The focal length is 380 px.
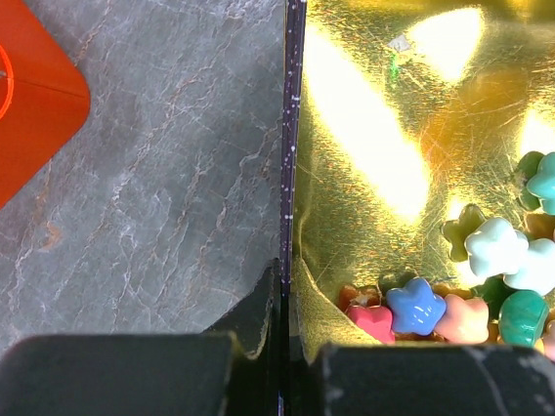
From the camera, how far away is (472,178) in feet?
0.527

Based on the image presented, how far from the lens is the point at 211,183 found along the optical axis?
216mm

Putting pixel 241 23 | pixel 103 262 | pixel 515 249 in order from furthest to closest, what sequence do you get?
pixel 103 262 → pixel 241 23 → pixel 515 249

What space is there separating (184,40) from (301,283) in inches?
6.30

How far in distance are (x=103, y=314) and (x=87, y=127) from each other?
114 millimetres

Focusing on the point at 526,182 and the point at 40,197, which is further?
the point at 40,197

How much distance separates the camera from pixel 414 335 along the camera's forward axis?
0.158 meters

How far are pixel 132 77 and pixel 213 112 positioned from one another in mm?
51

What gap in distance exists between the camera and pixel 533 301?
0.149 metres

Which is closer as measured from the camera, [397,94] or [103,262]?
[397,94]

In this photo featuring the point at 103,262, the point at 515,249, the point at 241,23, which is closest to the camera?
the point at 515,249

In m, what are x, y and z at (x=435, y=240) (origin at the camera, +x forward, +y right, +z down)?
(0.162, 0.068, 0.014)

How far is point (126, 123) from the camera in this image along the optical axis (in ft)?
0.729

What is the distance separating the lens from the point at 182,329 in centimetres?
22.9

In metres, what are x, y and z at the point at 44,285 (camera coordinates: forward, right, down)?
(0.244, -0.147, 0.049)

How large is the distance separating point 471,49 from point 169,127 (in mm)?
155

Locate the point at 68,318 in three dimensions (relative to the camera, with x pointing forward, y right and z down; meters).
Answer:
(0.243, -0.132, 0.070)

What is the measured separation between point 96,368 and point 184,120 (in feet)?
0.644

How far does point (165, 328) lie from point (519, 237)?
19.3 centimetres

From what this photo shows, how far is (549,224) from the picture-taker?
0.158m

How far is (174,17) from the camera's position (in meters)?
0.211

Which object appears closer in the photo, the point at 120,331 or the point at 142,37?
the point at 142,37

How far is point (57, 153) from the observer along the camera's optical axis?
0.232 meters
